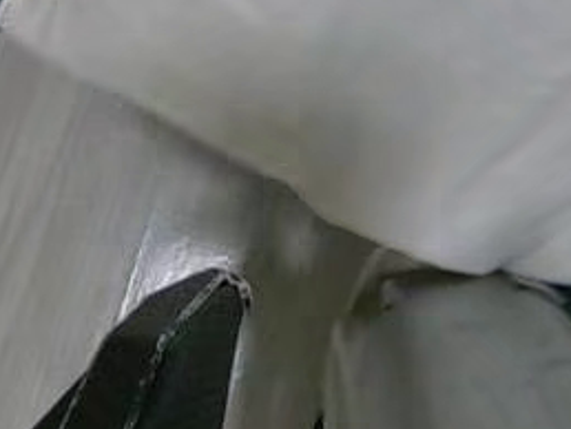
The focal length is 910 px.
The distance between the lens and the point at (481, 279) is 25.1 cm.
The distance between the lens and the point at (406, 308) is 25.2 cm.
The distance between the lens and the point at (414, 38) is 19.5 cm.
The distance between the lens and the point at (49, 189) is 58.5 cm.
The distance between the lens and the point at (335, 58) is 20.6 cm.
